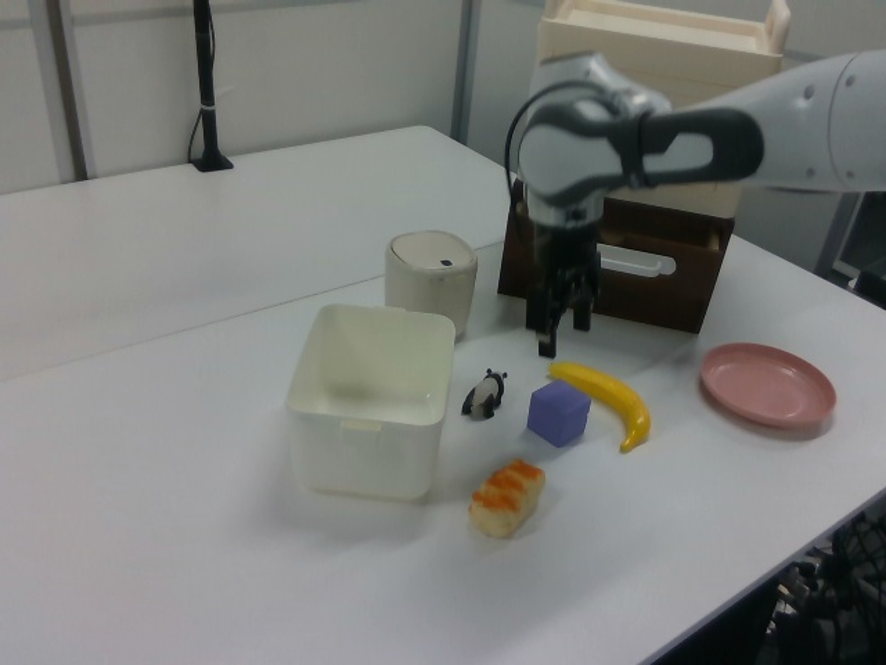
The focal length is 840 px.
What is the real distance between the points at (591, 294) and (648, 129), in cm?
36.3
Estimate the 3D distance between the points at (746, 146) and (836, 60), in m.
0.095
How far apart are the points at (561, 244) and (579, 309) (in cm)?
14.1
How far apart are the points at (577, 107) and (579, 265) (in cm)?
22.1
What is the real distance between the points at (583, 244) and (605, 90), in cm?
18.2
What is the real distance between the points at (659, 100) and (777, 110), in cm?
20.5
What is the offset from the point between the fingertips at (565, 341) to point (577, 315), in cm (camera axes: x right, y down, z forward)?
2.0, -3.4, 2.7
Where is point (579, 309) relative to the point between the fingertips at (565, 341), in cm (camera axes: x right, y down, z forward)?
2.1, -4.1, 2.2
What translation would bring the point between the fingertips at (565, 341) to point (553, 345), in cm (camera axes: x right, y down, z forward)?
-2.2, 0.5, -4.8
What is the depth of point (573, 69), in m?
0.897
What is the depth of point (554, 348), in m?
1.028
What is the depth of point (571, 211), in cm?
95.8
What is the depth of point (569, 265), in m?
0.993
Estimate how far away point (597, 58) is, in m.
0.910
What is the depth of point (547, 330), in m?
1.001
